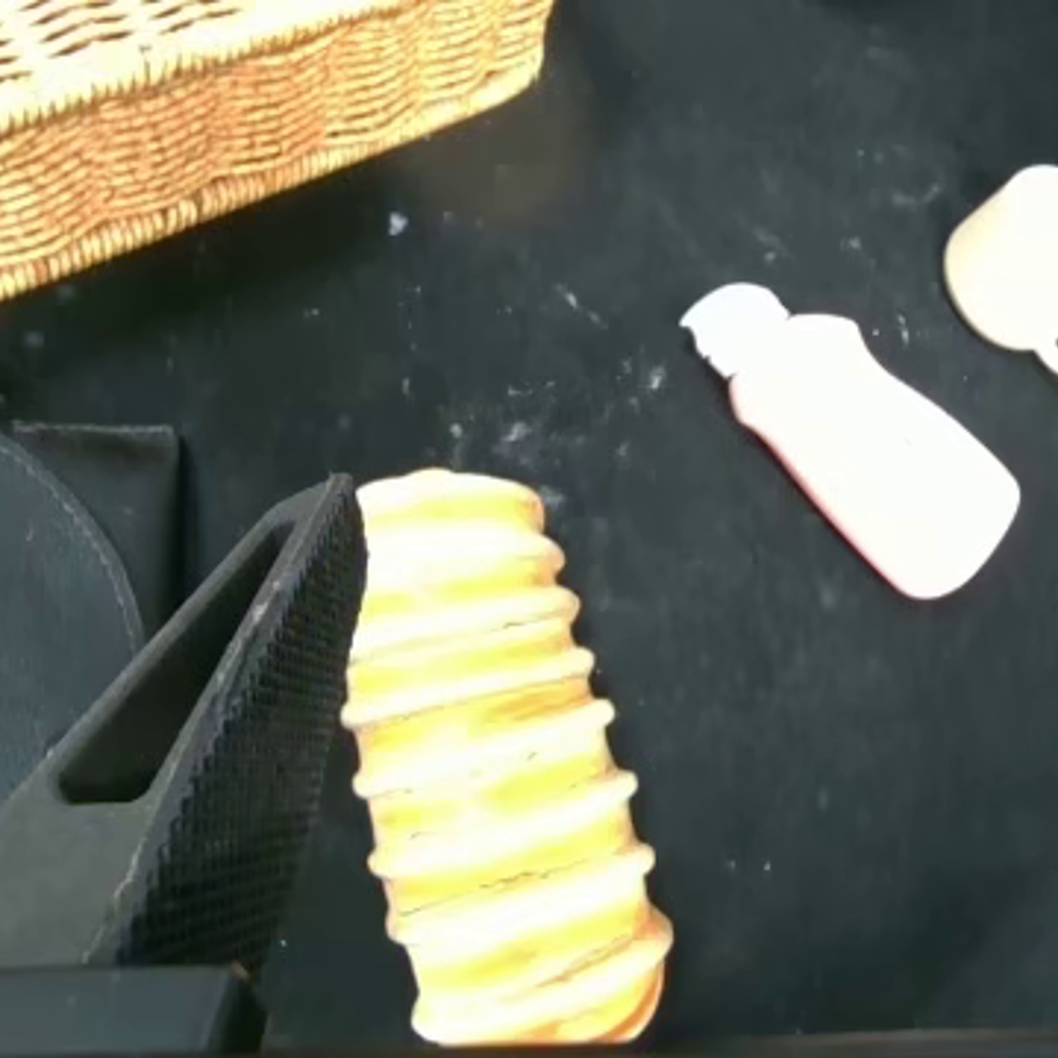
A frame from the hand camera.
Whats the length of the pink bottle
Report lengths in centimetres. roughly 11.6 centimeters
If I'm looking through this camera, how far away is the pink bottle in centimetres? roughly 28.7 centimeters
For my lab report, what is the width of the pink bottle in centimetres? roughly 4.6 centimeters
